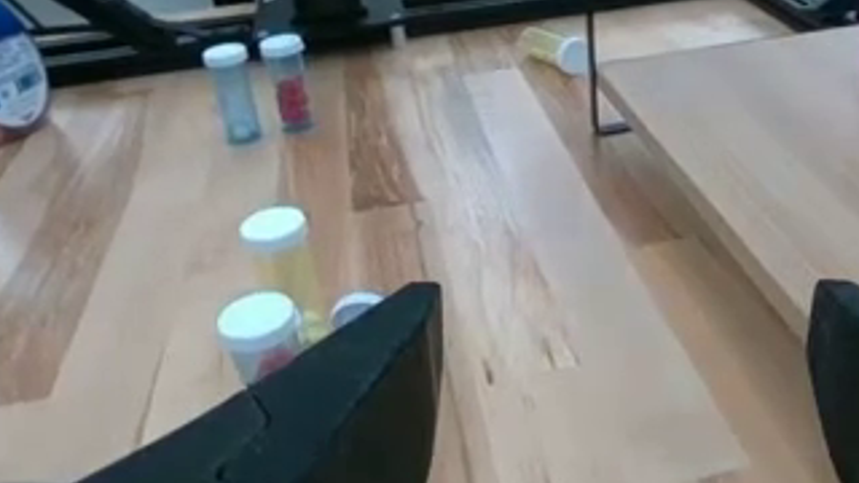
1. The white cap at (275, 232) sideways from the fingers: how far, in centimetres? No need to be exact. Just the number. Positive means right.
-12
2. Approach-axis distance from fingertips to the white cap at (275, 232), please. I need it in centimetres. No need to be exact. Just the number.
22
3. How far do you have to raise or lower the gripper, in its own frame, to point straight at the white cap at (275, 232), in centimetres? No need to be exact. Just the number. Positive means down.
9
